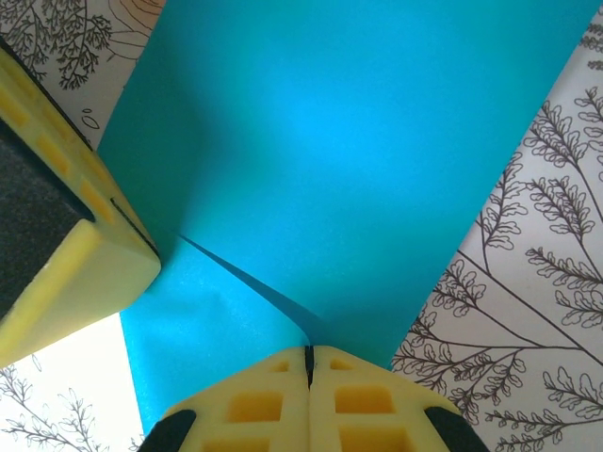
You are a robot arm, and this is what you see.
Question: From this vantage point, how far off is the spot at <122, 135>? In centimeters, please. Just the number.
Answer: 10.2

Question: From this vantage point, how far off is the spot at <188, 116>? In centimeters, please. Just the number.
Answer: 9.9

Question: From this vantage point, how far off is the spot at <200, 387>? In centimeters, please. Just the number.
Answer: 10.0

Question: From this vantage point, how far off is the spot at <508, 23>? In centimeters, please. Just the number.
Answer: 8.5

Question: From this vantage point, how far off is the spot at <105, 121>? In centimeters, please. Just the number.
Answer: 10.4

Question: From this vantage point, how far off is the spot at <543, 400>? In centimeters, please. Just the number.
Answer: 8.7

